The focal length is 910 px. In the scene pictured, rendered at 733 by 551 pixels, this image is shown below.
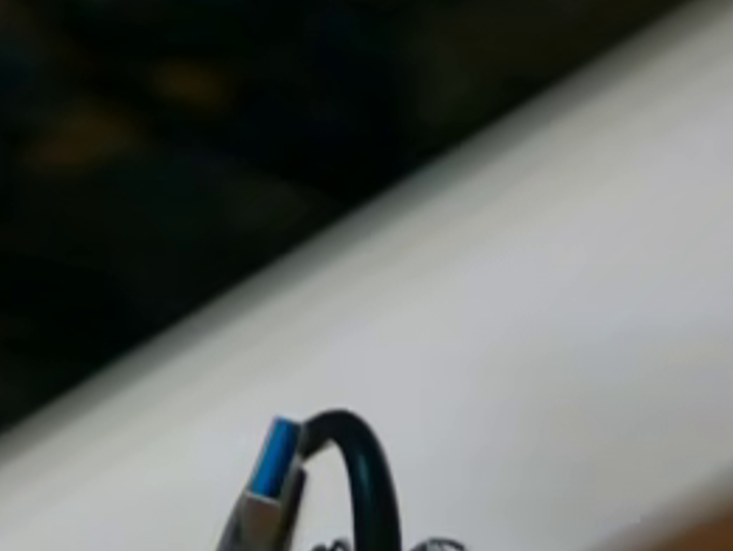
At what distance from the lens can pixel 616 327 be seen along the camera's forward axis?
68.7 cm

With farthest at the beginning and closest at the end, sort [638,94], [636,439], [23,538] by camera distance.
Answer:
[636,439]
[23,538]
[638,94]

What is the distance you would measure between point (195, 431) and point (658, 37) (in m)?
0.431

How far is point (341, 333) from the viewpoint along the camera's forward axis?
650 mm

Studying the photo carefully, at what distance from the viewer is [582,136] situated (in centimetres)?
63.1

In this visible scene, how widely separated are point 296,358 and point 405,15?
26.4cm

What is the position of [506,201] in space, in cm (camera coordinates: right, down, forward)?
(9.7, -5.1, 63.6)

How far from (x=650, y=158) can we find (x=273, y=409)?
321 mm

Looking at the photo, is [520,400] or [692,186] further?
[520,400]

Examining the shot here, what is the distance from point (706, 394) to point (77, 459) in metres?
0.491

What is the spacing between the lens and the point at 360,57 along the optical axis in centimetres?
68.5

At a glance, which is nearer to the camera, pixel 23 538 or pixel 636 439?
pixel 23 538

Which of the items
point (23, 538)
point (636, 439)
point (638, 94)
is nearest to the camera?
point (638, 94)

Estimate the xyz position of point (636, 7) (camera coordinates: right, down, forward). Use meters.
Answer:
(0.206, -0.205, 0.702)

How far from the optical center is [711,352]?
713mm

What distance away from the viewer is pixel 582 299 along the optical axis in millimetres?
673

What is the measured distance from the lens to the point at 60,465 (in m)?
0.662

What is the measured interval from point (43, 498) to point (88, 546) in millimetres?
54

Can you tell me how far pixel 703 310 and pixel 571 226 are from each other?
137 mm

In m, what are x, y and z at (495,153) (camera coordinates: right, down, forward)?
(0.091, -0.086, 0.648)

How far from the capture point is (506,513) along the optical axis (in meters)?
0.745

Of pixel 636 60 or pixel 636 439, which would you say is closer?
pixel 636 60

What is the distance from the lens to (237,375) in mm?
650
